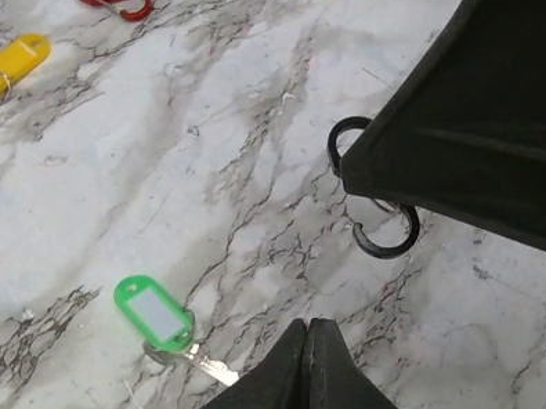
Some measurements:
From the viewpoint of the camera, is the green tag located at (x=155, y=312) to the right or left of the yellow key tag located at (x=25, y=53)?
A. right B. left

A. right

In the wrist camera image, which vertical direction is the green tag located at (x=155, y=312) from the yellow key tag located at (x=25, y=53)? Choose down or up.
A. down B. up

A. down

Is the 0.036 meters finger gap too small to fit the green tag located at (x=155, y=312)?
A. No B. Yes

A. No

